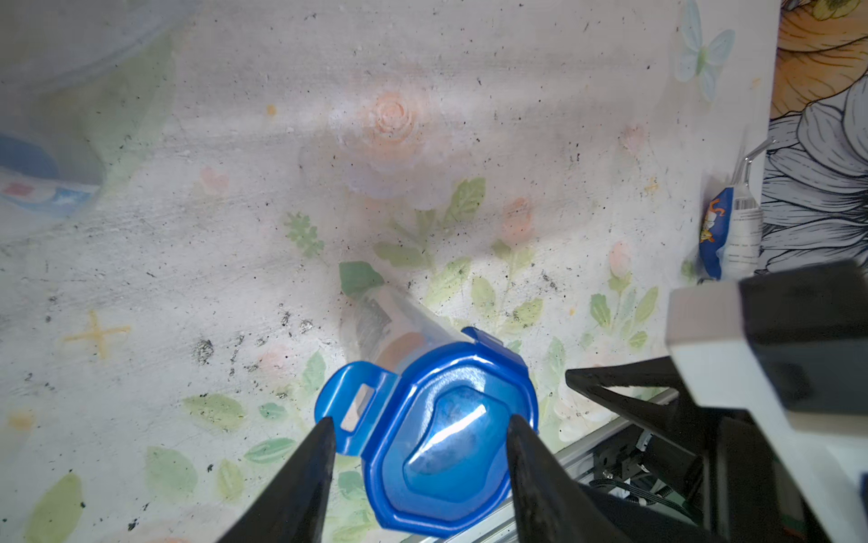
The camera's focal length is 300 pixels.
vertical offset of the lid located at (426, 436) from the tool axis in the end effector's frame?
The up/down offset of the lid located at (426, 436) from the tool axis, in the end effector's frame, is 35 mm down.
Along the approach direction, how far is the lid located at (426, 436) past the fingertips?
Along the gripper's pointing direction, the lid located at (426, 436) lies ahead of the fingertips by 24 mm.
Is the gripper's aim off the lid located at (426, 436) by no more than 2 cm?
No.
